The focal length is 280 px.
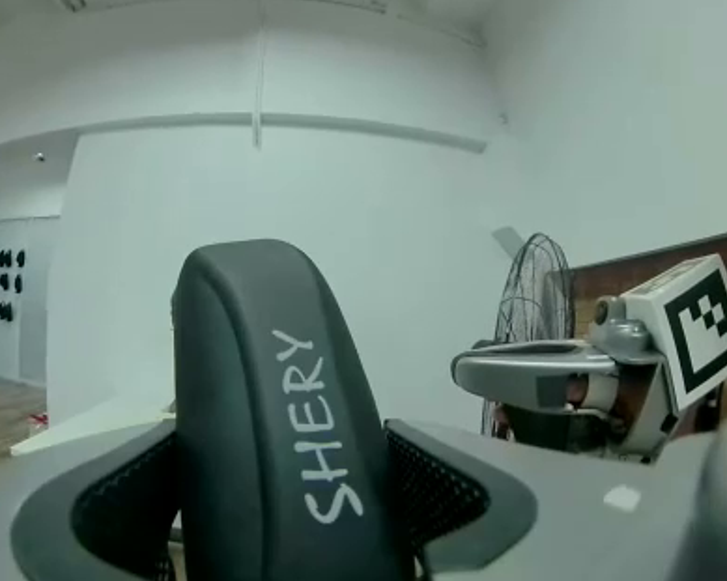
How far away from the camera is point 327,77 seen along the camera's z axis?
129.7 cm

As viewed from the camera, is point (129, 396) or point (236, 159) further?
point (236, 159)

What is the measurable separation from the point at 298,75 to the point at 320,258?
3.276ft

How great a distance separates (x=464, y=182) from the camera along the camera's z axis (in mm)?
1501

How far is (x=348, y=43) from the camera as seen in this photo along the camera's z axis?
1.374 meters

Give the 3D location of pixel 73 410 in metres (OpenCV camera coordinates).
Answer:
(-1.305, 0.587, 0.802)

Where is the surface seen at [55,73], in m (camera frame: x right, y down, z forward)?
(-1.779, -1.438, 0.802)

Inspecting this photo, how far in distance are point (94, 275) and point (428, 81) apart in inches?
81.91

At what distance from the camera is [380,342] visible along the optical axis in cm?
126.2

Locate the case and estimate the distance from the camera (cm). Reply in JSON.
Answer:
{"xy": [285, 454], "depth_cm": 6.8}

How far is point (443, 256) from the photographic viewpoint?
140.6 centimetres

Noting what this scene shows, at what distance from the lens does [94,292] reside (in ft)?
2.949

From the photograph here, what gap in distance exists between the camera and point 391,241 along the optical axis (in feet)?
4.367

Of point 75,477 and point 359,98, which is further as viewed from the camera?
point 359,98

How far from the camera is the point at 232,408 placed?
75 millimetres

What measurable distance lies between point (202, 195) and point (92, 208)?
1.940 feet

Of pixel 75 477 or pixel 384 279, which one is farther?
pixel 384 279

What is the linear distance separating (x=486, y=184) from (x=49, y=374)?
249.9 centimetres
